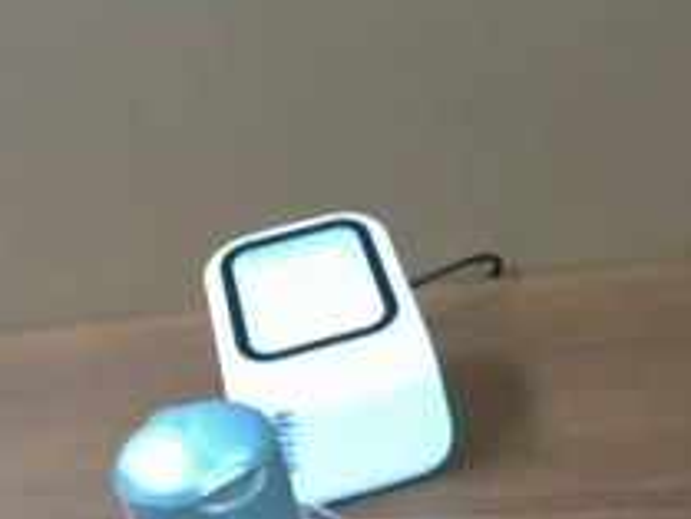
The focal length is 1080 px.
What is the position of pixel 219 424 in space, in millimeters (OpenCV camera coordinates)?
(-22, 29, 190)

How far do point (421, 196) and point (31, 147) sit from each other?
0.241 m

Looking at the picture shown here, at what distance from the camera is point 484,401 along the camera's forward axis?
511 millimetres

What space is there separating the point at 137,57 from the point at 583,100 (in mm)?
253

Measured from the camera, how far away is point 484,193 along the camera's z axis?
2.014 feet

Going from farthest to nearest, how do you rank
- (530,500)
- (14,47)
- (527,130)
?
(14,47)
(527,130)
(530,500)

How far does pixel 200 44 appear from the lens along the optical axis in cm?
61.7

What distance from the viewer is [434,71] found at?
0.590 meters

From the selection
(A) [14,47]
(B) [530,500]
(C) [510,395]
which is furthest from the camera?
(A) [14,47]

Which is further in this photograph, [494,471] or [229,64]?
[229,64]

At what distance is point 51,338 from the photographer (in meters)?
0.719

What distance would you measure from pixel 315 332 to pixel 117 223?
0.254 meters

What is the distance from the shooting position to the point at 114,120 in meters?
0.652

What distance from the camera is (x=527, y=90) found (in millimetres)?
582

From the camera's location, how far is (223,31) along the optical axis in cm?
61.0

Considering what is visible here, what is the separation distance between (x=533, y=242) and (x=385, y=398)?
205 millimetres

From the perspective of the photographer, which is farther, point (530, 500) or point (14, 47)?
point (14, 47)

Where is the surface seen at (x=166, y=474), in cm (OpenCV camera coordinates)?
(-3.0, 3.7, 18.5)

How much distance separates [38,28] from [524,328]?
32.5cm

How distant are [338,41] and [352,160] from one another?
0.069 metres

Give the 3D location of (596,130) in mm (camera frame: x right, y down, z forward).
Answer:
(138, -70, 582)

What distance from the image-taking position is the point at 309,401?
0.449 meters

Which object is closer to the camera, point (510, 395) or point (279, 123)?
point (510, 395)
